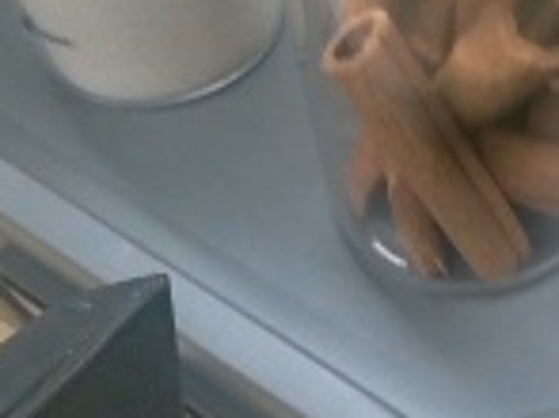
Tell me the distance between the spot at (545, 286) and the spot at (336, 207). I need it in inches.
About 1.7 inches, straight-line.
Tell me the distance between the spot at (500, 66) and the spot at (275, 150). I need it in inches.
About 3.1 inches, straight-line.
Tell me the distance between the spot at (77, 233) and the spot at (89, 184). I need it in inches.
About 1.3 inches, straight-line.
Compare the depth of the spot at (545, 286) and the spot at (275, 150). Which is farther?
It's the spot at (275, 150).
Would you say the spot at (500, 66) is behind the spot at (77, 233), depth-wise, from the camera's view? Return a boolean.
False
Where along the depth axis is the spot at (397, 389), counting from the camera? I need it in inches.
The spot at (397, 389) sits about 5.7 inches away.
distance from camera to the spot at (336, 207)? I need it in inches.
Somewhere near 6.3 inches.
